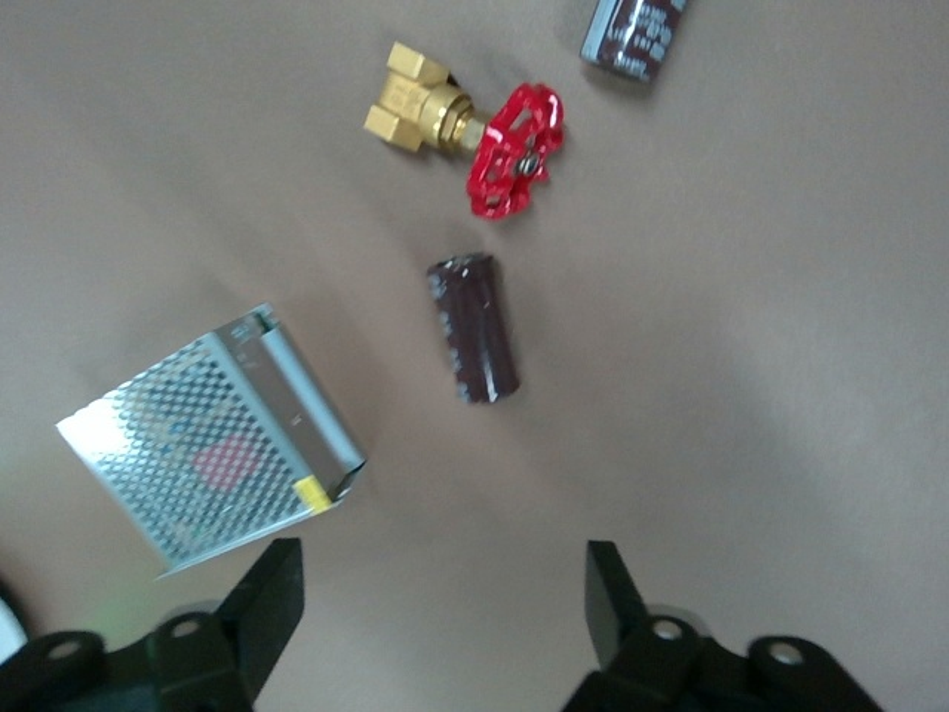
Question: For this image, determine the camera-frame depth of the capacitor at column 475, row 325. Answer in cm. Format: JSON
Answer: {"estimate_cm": 25.3}

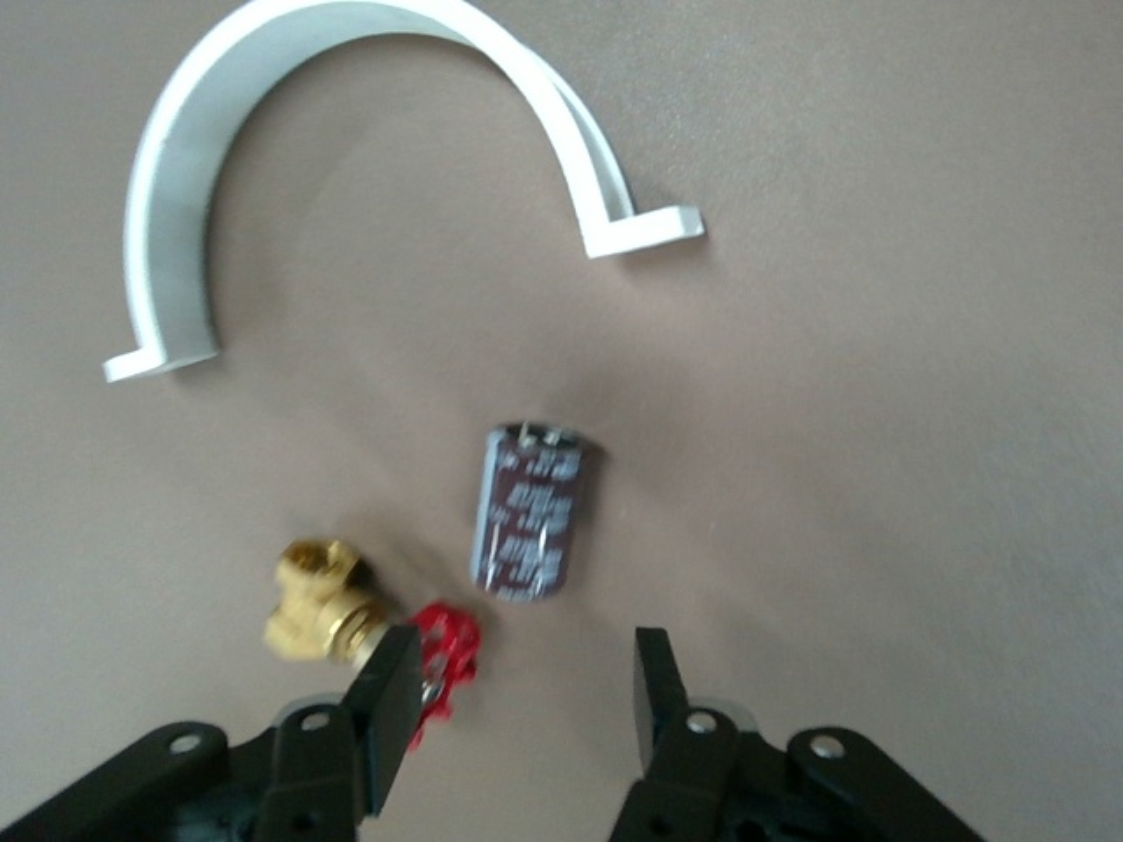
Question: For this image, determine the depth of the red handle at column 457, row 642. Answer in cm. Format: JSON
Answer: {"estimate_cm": 21.4}

